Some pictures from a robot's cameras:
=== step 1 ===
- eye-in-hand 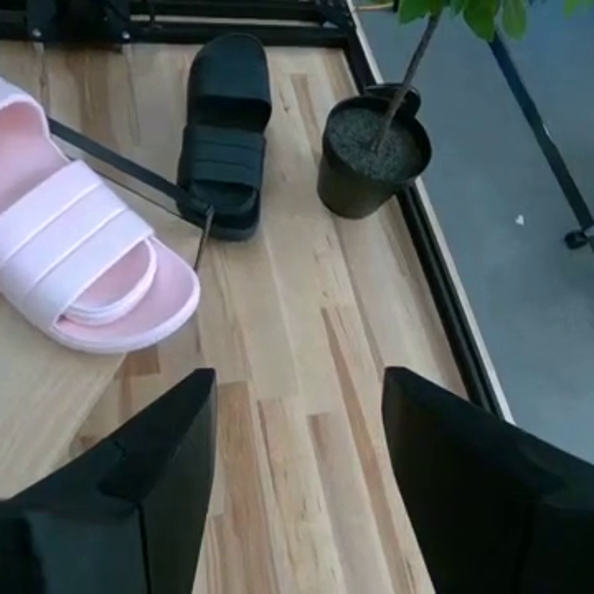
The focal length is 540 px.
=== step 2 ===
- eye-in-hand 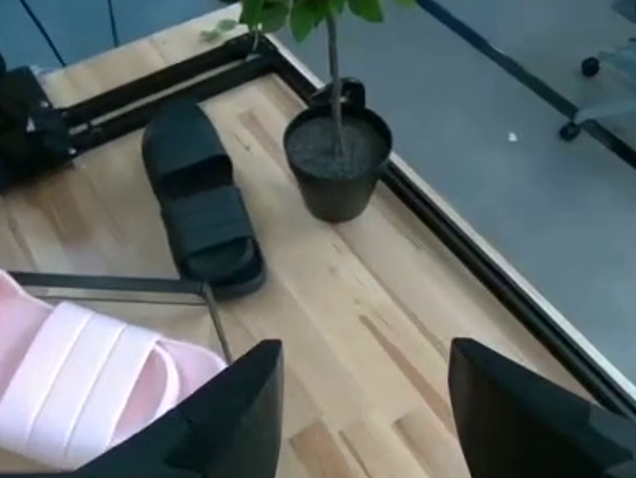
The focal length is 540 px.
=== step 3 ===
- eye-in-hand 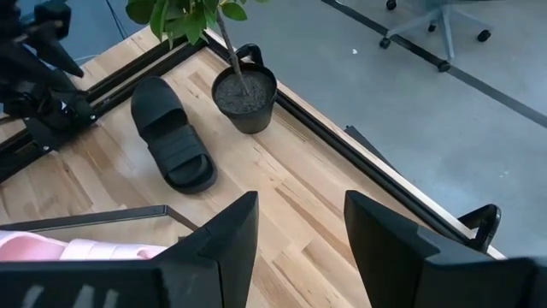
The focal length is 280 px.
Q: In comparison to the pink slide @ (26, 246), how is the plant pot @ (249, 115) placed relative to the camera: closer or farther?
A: farther
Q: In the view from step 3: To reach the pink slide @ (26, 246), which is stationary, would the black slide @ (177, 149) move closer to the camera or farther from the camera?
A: closer
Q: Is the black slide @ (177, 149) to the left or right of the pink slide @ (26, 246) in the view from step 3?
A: right
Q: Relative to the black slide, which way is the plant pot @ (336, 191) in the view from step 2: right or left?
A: right
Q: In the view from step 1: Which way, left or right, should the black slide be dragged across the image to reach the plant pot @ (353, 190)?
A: right
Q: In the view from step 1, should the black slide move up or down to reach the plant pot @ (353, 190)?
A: down
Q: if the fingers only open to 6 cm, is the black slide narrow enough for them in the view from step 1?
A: no
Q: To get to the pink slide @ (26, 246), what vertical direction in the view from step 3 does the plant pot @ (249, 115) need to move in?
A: down
